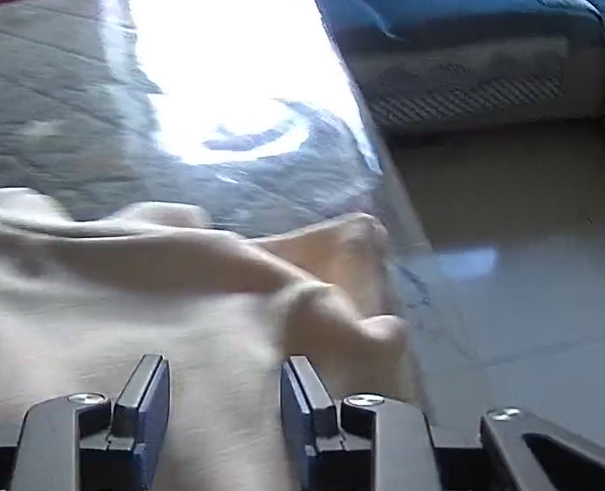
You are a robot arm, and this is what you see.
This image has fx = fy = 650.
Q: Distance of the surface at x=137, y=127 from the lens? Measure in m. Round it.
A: That's 0.33 m.
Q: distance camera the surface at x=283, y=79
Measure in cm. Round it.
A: I'd say 37 cm.
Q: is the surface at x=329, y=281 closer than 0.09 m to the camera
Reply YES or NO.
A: NO
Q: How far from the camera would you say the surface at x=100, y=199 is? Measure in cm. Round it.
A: I'd estimate 29 cm.
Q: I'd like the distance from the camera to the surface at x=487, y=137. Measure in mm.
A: Around 1558 mm.
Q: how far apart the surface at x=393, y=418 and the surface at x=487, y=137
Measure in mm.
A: It comes to 1562 mm.
